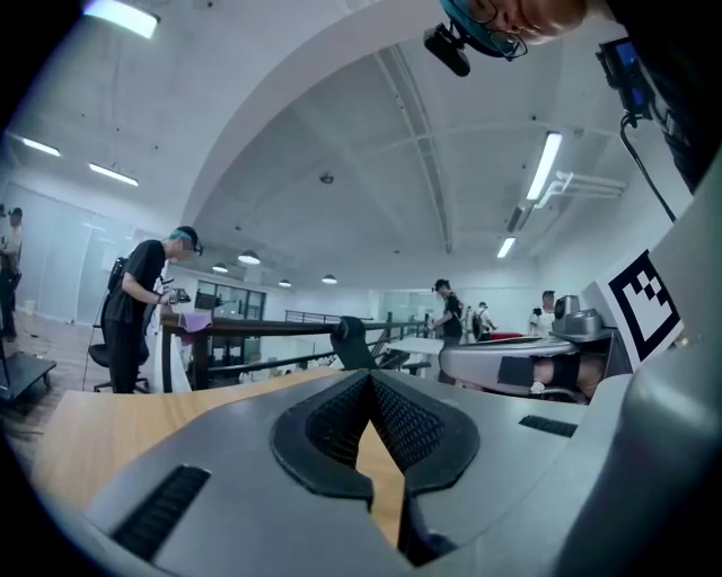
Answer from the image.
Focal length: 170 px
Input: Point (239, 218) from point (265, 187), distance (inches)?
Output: roughly 62.8 in
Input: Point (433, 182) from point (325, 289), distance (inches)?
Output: roughly 195.2 in
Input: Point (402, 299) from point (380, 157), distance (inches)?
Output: roughly 172.2 in
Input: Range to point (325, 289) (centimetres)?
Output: roughly 626.3 cm
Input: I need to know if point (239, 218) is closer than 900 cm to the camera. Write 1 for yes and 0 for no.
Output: 1
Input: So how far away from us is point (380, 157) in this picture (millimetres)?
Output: roughly 2287 mm
